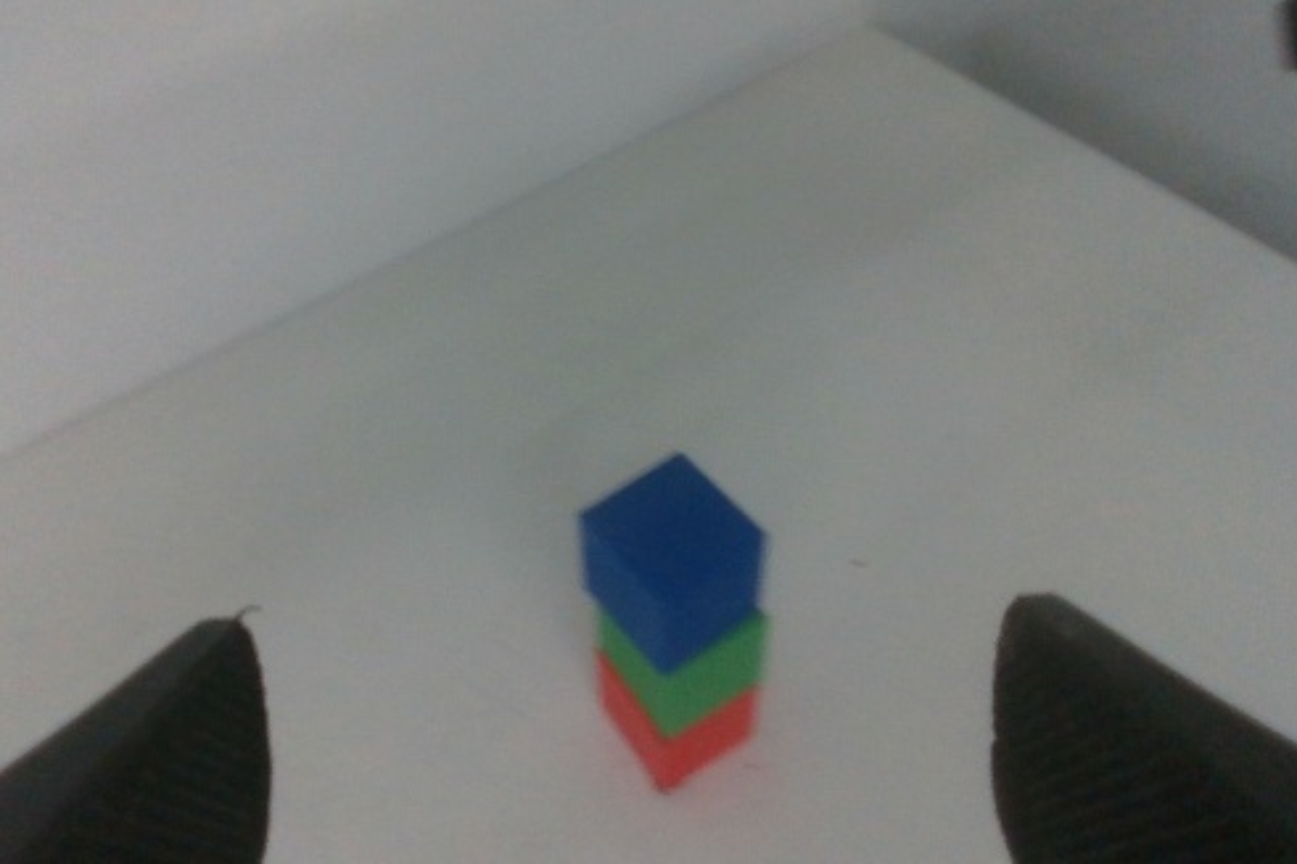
Determine the physical width of the blue cube. No need to be exact. Answer: 7 centimeters.
